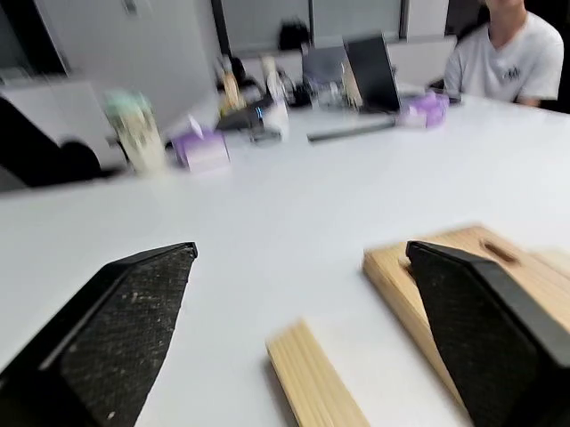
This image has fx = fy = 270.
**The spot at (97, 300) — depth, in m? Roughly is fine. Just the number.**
0.06

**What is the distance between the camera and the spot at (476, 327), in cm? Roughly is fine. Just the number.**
6

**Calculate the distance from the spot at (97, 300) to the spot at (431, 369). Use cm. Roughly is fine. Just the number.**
21

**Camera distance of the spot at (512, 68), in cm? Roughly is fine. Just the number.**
95

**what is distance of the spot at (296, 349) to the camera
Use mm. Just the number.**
196

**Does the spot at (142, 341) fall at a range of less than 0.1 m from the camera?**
Yes.

